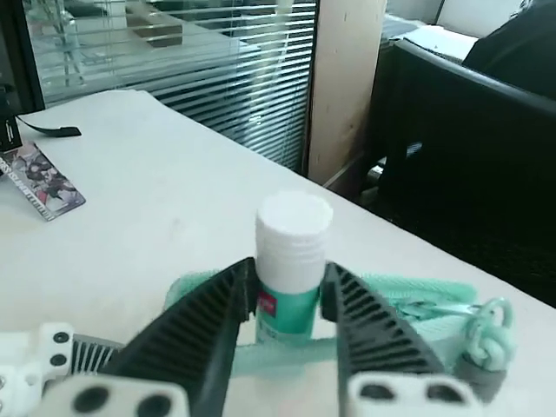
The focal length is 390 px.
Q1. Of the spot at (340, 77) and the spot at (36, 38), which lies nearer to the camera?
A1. spot at (36, 38)

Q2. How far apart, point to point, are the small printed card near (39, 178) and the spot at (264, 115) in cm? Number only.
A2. 71.7

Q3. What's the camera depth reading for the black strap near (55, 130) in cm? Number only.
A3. 55.7

